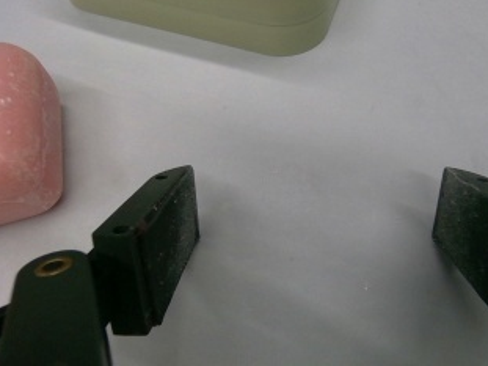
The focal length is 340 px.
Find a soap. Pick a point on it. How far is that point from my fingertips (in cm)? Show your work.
Where the fingertips would meet: pixel (315, 197), depth ≈ 11.2 cm
Soap: pixel (3, 134), depth ≈ 8.9 cm
Forward = object depth − fingertip depth = 8.9 − 11.2 = -2.3 cm
Right of the fingertips ≈ -8.3 cm
Down from the fingertips ≈ -1.8 cm
Straight-line distance = √(forward² + right² + down²) = √((-2.3)² + (-8.3)² + (-1.8)²) = 8.8 cm
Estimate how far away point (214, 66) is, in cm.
13.6
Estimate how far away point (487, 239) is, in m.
0.07
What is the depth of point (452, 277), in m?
0.10
